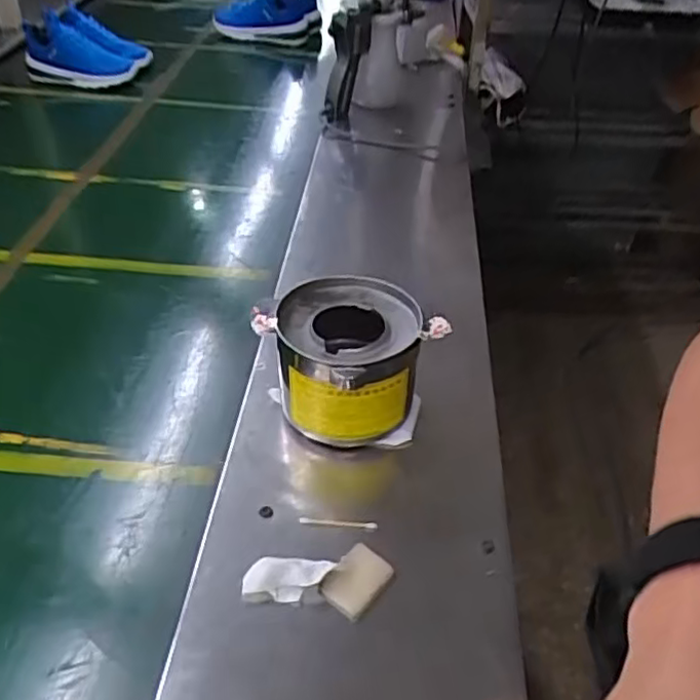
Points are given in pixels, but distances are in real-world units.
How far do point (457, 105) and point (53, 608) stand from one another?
128.5cm

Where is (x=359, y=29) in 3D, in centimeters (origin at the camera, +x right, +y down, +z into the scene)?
(1.7, -56.5, 117.9)

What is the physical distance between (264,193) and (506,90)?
0.81 metres

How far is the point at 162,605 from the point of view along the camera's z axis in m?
0.56

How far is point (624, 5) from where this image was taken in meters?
1.38

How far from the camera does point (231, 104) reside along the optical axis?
4.396 ft

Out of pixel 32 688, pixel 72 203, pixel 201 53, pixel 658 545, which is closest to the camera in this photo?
pixel 658 545

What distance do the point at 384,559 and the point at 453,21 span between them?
1442 millimetres

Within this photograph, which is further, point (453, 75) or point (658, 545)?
point (453, 75)

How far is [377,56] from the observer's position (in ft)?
4.18

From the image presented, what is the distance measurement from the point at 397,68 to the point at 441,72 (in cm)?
21.4

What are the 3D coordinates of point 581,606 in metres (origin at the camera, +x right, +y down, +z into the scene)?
(0.440, 0.487, 1.272)

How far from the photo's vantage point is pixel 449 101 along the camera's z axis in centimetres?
149.4

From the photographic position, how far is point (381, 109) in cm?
135.5

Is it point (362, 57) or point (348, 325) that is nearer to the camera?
point (348, 325)

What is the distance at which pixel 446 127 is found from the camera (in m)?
1.46

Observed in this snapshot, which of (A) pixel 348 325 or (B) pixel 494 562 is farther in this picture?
(A) pixel 348 325

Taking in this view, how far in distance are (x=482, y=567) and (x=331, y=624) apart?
5.49 inches

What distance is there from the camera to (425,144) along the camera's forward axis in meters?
1.40

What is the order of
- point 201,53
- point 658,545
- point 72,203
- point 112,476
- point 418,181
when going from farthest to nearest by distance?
1. point 201,53
2. point 418,181
3. point 72,203
4. point 112,476
5. point 658,545

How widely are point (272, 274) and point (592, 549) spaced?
938 millimetres

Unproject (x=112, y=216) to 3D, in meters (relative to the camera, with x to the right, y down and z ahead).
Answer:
(-0.414, -0.234, 1.167)

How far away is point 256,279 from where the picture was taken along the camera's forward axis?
924mm
